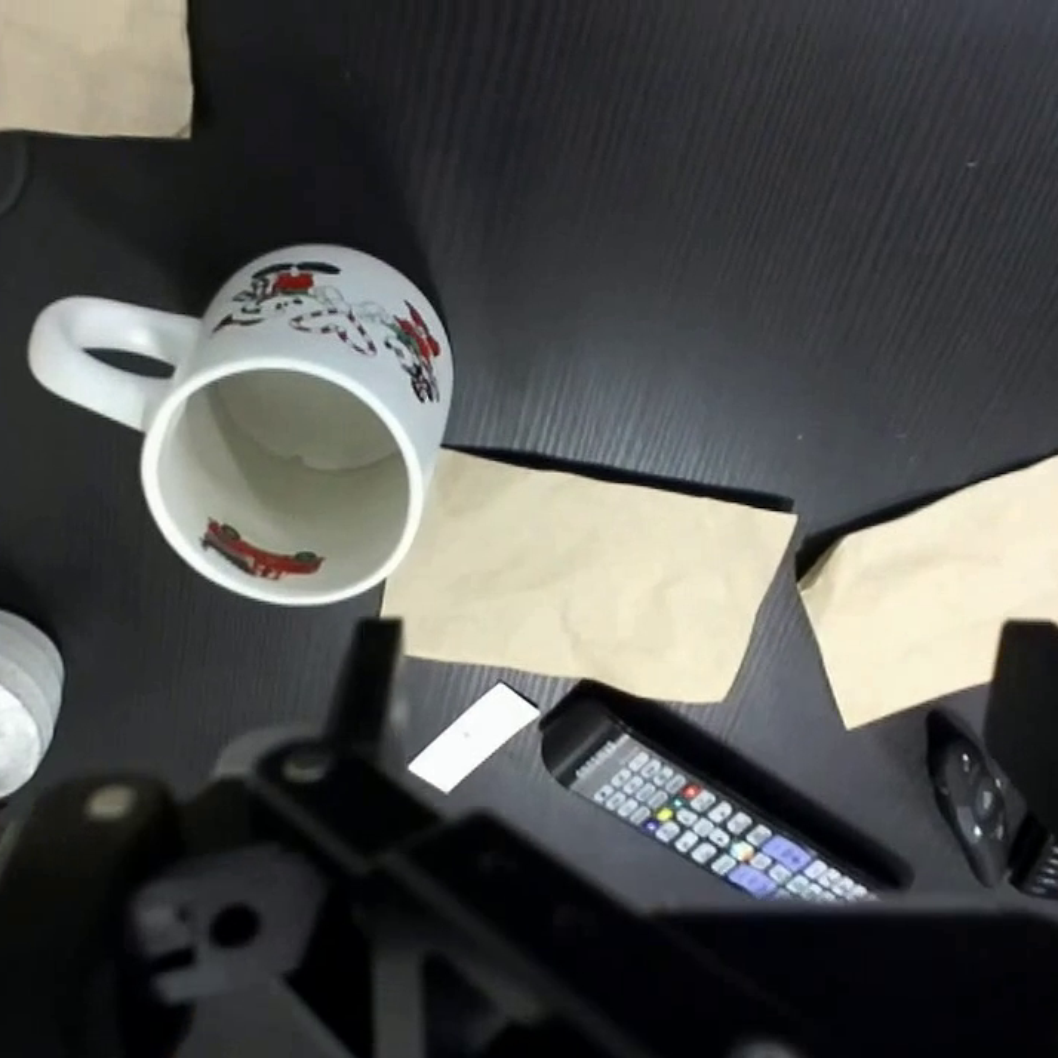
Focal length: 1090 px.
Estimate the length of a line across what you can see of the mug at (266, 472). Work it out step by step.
Physical span ≈ 11.1 cm
Edges: (224, 286), (296, 604)
Apparent span = √((296 - 224)² + (604 - 286)²) = 326 px
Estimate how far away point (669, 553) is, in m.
0.476
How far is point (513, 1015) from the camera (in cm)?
8.1
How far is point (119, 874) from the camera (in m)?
0.097
